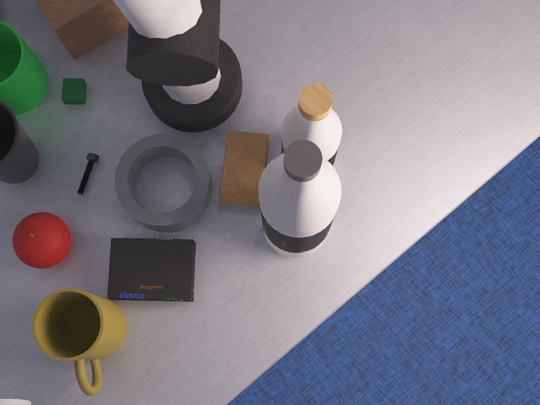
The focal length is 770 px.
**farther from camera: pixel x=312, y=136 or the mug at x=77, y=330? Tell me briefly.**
The mug at x=77, y=330 sits farther back.

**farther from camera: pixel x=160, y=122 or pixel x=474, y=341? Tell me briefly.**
Pixel x=474, y=341 sits farther back.

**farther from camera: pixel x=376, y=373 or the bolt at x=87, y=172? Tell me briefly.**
Pixel x=376, y=373 sits farther back.

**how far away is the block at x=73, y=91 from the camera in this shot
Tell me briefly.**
Roughly 90.5 centimeters from the viewpoint.

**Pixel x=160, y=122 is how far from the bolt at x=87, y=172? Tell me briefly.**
Best guess: 10.3 centimeters.

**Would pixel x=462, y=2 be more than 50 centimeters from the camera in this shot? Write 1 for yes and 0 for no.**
1

